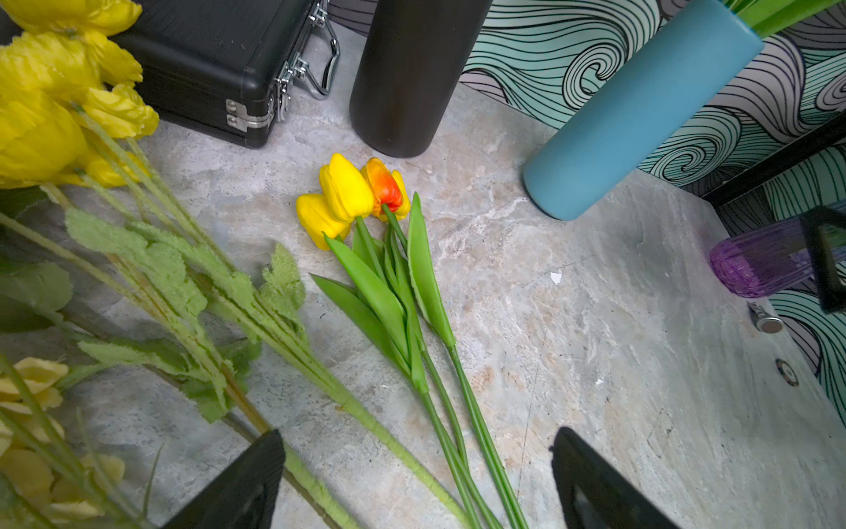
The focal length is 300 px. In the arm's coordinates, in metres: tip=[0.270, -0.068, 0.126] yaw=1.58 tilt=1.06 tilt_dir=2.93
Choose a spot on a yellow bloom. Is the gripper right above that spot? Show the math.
Yellow bloom: at (348, 191)
Going straight down, the gripper lands at: (346, 452)
Error right in the picture ≈ -0.029 m
Error up in the picture ≈ 0.148 m
Picture right, in the arm's axes = (cos(yaw), sin(yaw)) = (cos(1.58), sin(1.58)) = (-0.009, 1.000)
Picture up, in the arm's axes = (-sin(yaw), cos(yaw)) = (-1.000, -0.009)
Move = error right × picture right + error up × picture up = -0.029 × (-0.009, 1.000) + 0.148 × (-1.000, -0.009) = (-0.148, -0.030) m
New position = tip + move = (0.270, -0.068) + (-0.148, -0.030) = (0.122, -0.098) m
Length of the move = √((-0.148)² + (-0.030)²) = 0.151 m
Lined up (within 0.02 m)? 0.151 ≥ 0.02, so no
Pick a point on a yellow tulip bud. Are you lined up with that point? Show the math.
Yellow tulip bud: at (107, 17)
Going straight down, the gripper lands at: (346, 452)
Error right in the picture ≈ -0.182 m
Error up in the picture ≈ 0.207 m
Picture right, in the arm's axes = (cos(yaw), sin(yaw)) = (cos(1.58), sin(1.58)) = (-0.009, 1.000)
Picture up, in the arm's axes = (-sin(yaw), cos(yaw)) = (-1.000, -0.009)
Move = error right × picture right + error up × picture up = -0.182 × (-0.009, 1.000) + 0.207 × (-1.000, -0.009) = (-0.205, -0.184) m
New position = tip + move = (0.270, -0.068) + (-0.205, -0.184) = (0.065, -0.252) m
Length of the move = √((-0.205)² + (-0.184)²) = 0.275 m
Lined up (within 0.02 m)? 0.275 ≥ 0.02, so no
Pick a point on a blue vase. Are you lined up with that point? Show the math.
Blue vase: at (706, 45)
Going straight down, the gripper lands at: (346, 452)
Error right in the picture ≈ 0.231 m
Error up in the picture ≈ 0.274 m
Picture right, in the arm's axes = (cos(yaw), sin(yaw)) = (cos(1.58), sin(1.58)) = (-0.009, 1.000)
Picture up, in the arm's axes = (-sin(yaw), cos(yaw)) = (-1.000, -0.009)
Move = error right × picture right + error up × picture up = 0.231 × (-0.009, 1.000) + 0.274 × (-1.000, -0.009) = (-0.276, 0.229) m
New position = tip + move = (0.270, -0.068) + (-0.276, 0.229) = (-0.006, 0.161) m
Length of the move = √((-0.276)² + 0.229²) = 0.359 m
Lined up (within 0.02 m)? 0.359 ≥ 0.02, so no
